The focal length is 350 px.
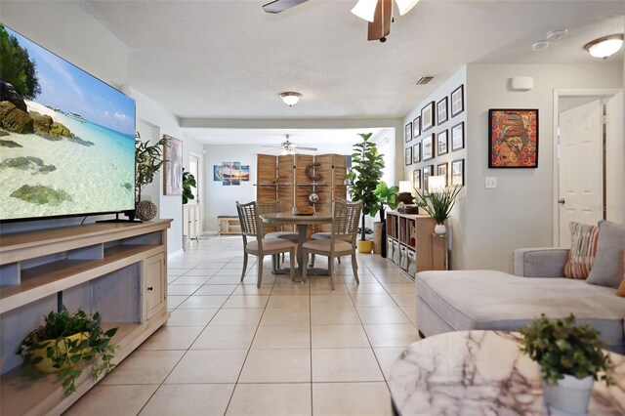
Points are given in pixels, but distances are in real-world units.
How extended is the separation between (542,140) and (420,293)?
2522mm

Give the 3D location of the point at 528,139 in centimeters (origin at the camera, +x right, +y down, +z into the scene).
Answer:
(231, -74, 371)

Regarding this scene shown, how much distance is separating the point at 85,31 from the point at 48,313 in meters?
2.05

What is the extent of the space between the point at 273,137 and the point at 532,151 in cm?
571

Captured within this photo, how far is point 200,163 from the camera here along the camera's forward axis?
30.1 ft

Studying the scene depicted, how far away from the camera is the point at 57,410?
1504 mm

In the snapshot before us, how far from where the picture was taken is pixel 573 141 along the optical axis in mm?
3977

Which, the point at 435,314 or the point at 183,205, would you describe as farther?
the point at 183,205

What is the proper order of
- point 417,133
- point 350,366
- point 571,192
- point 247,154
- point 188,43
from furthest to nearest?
point 247,154, point 417,133, point 571,192, point 188,43, point 350,366

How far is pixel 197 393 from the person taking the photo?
5.76ft

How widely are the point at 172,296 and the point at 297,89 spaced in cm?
295

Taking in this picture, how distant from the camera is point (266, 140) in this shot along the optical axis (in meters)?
8.65

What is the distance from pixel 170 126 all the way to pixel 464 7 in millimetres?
4875

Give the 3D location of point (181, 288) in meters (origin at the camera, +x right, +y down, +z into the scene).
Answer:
(-1.46, 0.89, 3.85)

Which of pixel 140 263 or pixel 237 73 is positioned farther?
pixel 237 73

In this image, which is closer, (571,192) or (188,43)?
(188,43)

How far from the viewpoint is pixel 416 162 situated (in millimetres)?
5512

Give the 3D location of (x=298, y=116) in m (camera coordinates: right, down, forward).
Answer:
(-0.25, -1.63, 6.19)

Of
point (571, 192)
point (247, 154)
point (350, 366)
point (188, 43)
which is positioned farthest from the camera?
point (247, 154)

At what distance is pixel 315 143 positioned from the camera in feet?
30.6

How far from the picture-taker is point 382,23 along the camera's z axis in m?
2.15

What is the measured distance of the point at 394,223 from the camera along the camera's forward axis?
17.9ft

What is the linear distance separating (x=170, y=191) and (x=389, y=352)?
4.78m
